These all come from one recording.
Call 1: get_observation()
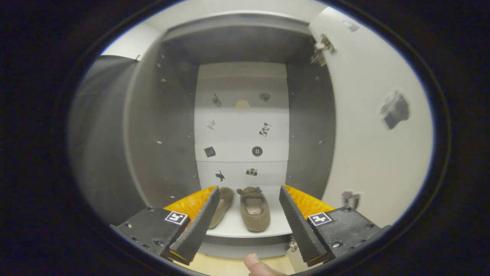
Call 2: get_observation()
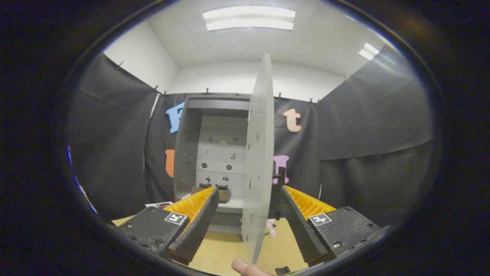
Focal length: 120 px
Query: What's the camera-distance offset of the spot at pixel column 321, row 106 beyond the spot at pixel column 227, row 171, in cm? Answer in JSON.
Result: {"value_cm": 25.9}
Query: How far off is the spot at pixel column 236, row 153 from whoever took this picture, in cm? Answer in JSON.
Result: {"value_cm": 82.2}
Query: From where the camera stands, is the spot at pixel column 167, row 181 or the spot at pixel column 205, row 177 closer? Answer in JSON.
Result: {"value": "spot at pixel column 205, row 177"}
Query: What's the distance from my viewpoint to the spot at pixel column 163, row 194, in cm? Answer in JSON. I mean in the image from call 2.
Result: {"value_cm": 86.1}
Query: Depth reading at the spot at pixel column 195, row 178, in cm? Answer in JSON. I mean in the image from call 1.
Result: {"value_cm": 39.4}
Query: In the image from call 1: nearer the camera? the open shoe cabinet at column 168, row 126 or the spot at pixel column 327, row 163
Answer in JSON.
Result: {"value": "spot at pixel column 327, row 163"}
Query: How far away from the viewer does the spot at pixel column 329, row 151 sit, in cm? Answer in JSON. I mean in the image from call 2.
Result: {"value_cm": 91.7}
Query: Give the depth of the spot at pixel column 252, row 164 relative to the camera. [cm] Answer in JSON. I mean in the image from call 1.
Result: {"value_cm": 43.1}
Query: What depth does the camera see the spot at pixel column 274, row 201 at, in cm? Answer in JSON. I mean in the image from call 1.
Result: {"value_cm": 39.8}
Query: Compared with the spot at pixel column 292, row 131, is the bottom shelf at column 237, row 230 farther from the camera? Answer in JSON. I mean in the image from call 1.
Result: {"value": false}
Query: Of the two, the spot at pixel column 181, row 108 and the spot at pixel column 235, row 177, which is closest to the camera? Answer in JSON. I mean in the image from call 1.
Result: {"value": "spot at pixel column 181, row 108"}
